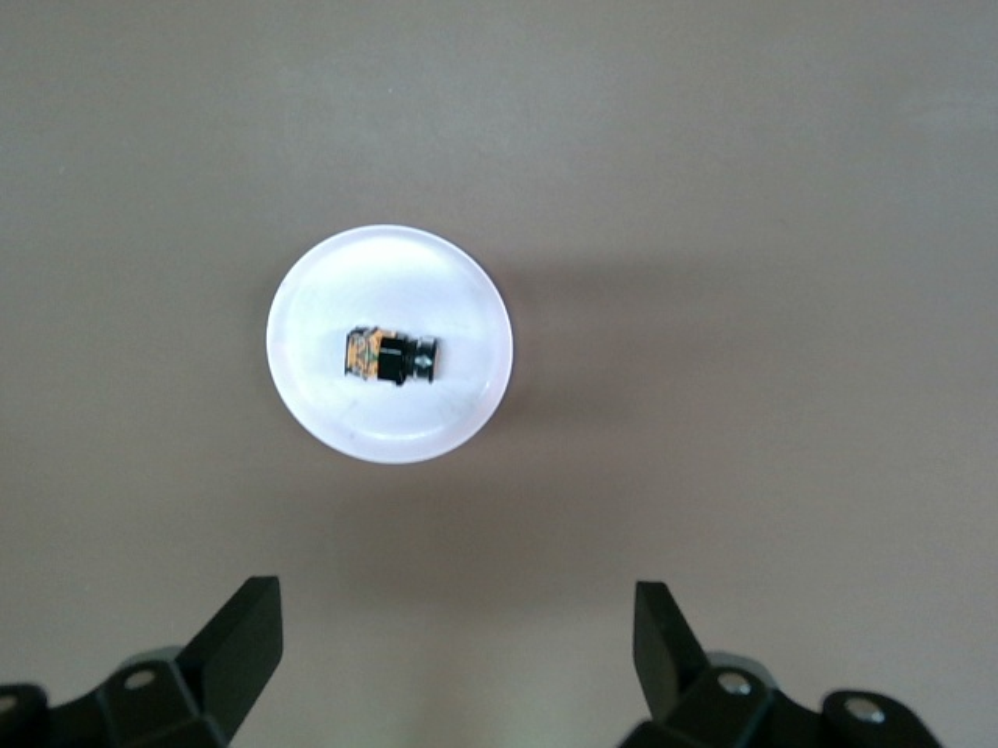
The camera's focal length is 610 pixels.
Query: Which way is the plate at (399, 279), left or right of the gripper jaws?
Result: For the plate, it's left.
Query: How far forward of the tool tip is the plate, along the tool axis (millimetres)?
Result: 307 mm more.
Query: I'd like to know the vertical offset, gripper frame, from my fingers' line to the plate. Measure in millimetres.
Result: Just 98 mm up.
